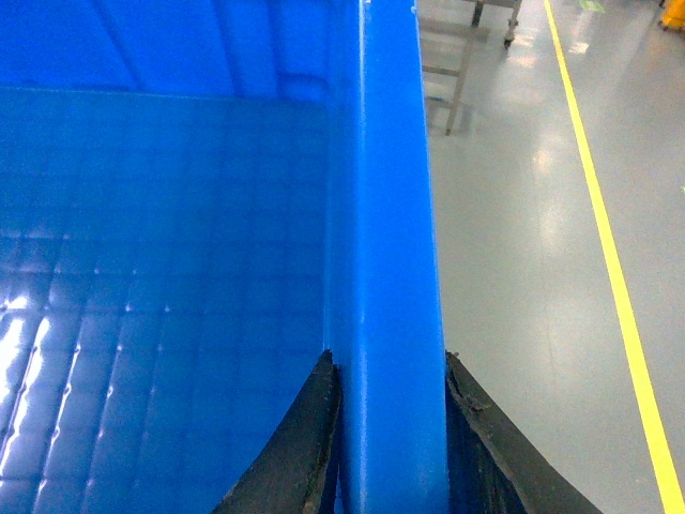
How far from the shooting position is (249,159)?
263 millimetres

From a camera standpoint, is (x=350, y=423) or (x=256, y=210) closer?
(x=350, y=423)

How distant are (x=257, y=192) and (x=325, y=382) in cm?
19.5

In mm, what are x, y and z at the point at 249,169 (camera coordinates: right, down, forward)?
(-62, -59, 261)

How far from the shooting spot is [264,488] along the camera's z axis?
0.06 metres

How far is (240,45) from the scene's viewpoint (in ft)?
0.80

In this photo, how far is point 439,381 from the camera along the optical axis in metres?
0.07

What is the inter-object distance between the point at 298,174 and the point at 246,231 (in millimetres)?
49

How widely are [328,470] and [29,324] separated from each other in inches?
9.09

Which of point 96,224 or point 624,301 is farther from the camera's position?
point 624,301

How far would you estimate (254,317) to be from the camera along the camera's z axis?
23.1cm

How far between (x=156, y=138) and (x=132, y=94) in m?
0.04

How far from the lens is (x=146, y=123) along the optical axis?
10.55 inches

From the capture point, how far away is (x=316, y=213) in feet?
0.84

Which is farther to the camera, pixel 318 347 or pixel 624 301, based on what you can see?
pixel 624 301

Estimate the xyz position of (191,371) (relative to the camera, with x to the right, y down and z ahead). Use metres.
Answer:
(-0.082, 0.054, 0.219)

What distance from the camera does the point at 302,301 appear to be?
9.32 inches

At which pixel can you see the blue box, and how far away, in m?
[162,269], 0.238 m
